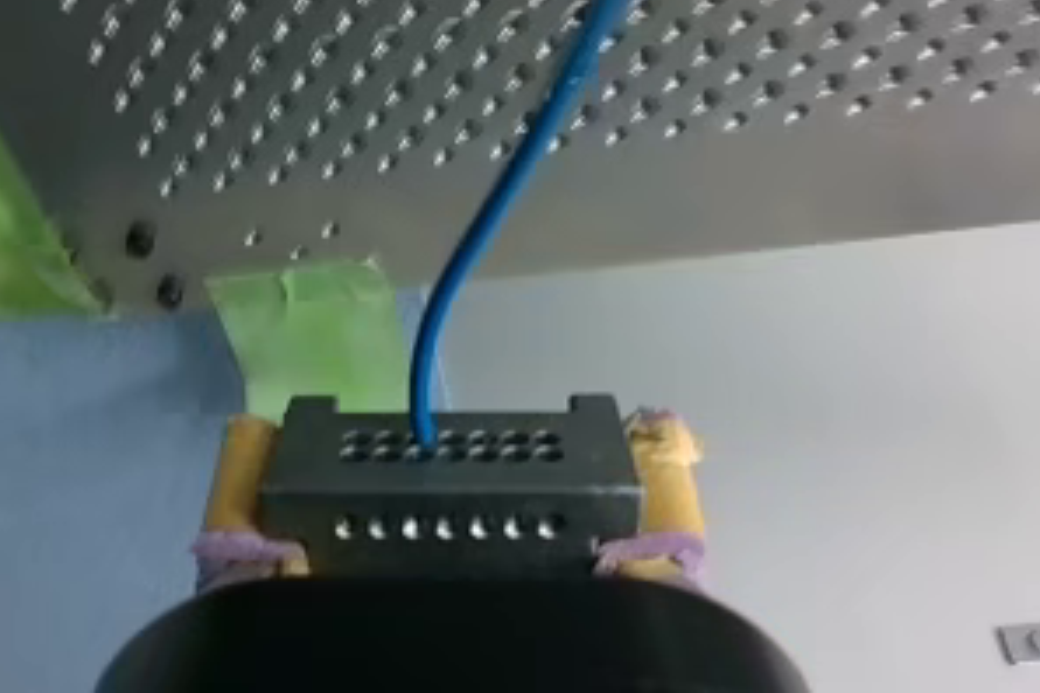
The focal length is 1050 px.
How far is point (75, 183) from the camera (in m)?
0.378
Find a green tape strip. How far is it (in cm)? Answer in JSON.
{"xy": [309, 316], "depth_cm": 40.4}
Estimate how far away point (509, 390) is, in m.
0.462
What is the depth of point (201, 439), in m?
0.481
